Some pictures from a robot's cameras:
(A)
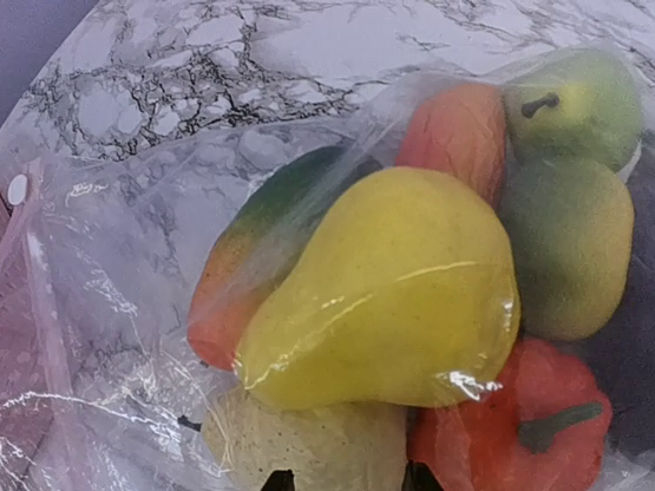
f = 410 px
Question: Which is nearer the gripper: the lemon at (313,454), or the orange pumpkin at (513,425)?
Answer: lemon

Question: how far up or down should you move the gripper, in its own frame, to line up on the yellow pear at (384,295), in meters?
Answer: up by 0.043

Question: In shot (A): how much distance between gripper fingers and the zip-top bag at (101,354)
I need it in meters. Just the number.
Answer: 0.205

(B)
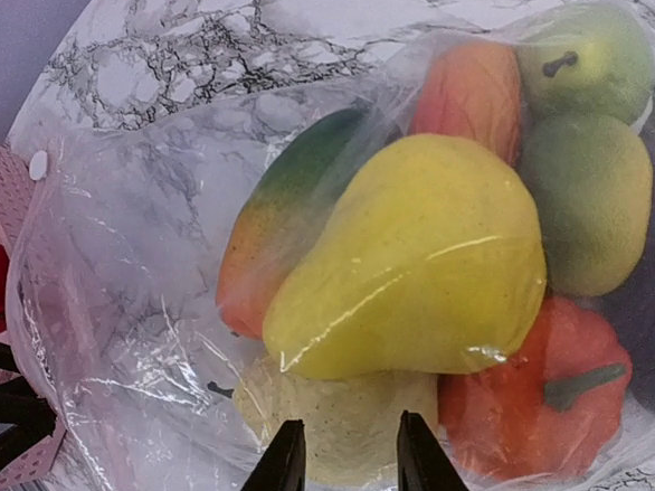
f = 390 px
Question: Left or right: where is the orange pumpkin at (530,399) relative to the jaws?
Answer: right

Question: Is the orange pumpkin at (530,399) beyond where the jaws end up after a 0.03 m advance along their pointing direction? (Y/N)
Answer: N

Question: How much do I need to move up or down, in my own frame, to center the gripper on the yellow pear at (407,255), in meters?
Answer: up by 0.046

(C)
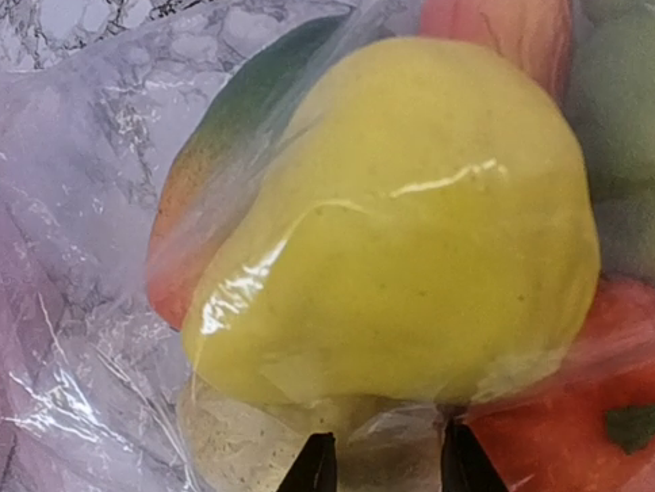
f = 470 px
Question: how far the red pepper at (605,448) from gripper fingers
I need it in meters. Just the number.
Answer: 0.052

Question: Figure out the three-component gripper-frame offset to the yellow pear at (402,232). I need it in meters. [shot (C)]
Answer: right by 0.002, up by 0.053, forward by 0.003

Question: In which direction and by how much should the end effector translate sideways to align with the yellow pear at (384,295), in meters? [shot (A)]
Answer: right by 0.008

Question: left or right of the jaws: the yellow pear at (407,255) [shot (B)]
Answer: right

